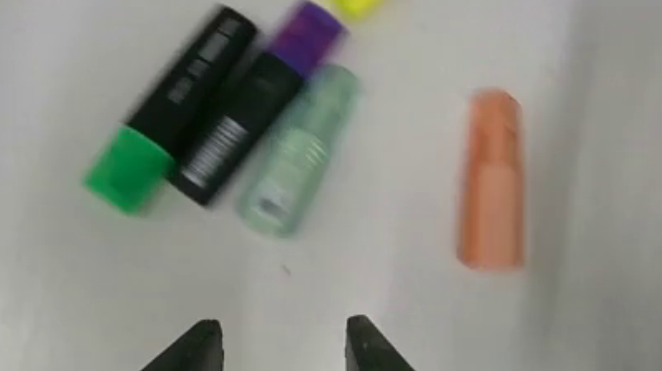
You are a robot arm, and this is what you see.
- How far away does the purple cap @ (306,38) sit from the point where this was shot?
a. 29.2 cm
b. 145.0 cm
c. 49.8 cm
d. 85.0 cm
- a.
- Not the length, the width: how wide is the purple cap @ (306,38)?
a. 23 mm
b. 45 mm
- a.
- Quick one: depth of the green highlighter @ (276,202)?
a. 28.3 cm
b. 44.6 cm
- a.
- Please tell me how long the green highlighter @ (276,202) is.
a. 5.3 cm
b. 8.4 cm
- b.
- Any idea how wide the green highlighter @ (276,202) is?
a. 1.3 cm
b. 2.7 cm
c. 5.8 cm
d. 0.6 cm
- b.
